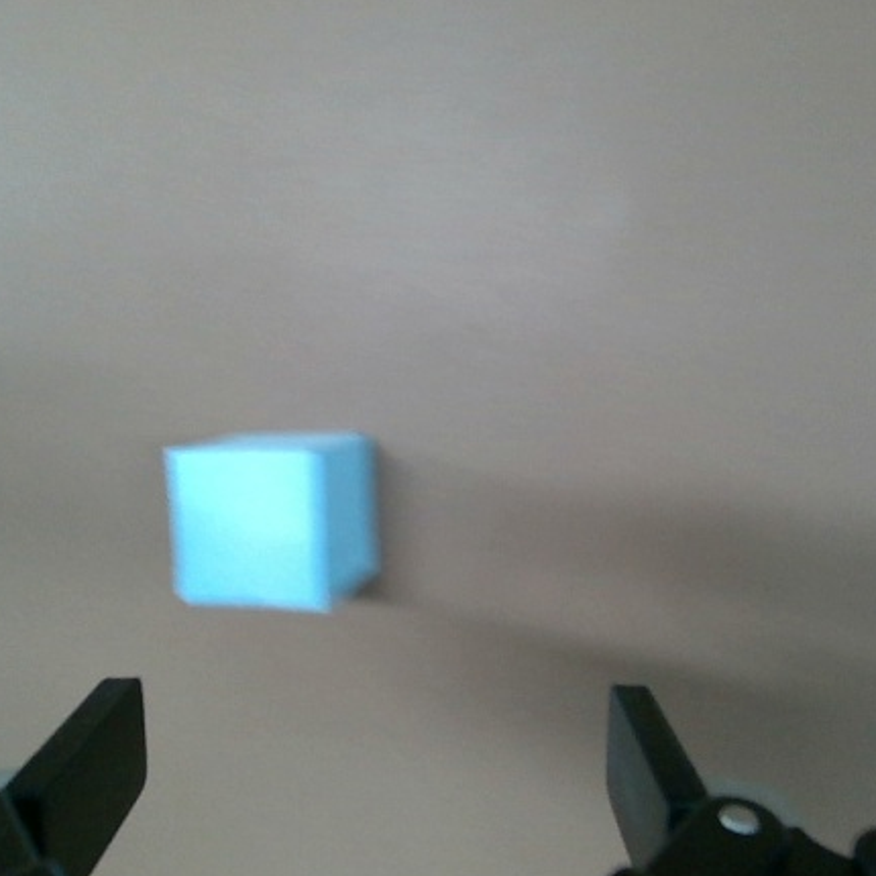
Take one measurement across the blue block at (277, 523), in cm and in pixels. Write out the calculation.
Actual span ≈ 8.8 cm
Opposite edges: (170, 528), (380, 519)
Span in pixels = √((380 − 170)² + (528 − 519)²) = 210 px
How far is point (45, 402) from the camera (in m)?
0.380
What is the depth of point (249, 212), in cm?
34.9
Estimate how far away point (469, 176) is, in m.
0.327
